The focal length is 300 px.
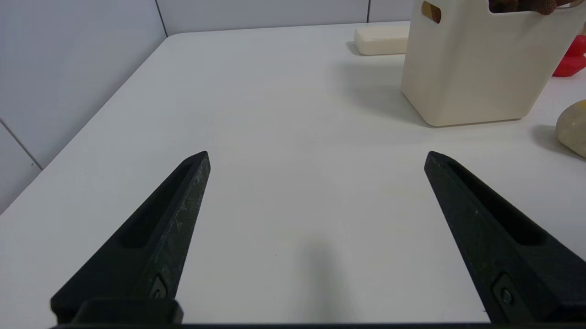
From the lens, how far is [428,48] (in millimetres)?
277

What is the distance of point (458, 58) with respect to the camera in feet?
0.792

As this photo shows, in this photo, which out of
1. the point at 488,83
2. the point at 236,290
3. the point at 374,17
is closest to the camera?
the point at 236,290

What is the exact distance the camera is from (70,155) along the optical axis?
0.305 m

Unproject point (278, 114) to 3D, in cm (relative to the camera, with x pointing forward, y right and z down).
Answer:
(34.2, -1.6, -6.0)

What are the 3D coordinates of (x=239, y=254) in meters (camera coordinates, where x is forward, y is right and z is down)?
(0.205, -0.037, 0.061)

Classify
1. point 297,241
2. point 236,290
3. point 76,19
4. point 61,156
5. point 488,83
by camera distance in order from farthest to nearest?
point 76,19
point 61,156
point 488,83
point 297,241
point 236,290

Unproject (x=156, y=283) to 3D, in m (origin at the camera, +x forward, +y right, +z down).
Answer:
(0.072, -0.034, 0.029)

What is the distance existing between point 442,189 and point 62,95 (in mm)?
401

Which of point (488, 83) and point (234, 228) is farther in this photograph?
point (488, 83)

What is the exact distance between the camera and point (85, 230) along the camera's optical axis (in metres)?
0.229

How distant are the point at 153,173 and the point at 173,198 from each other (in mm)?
206

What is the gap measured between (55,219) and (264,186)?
0.173 m

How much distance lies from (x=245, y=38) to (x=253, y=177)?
1.260 ft

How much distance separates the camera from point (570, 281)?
6.4 centimetres

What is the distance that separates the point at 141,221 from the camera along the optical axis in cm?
8.3

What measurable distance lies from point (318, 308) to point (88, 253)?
17.0cm

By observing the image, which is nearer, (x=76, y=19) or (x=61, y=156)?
(x=61, y=156)

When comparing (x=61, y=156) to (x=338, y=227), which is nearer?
(x=338, y=227)

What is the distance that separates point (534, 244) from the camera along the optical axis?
0.254ft

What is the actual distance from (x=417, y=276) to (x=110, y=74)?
1.524ft

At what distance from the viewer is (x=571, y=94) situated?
1.119 ft

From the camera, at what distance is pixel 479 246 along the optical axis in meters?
0.087
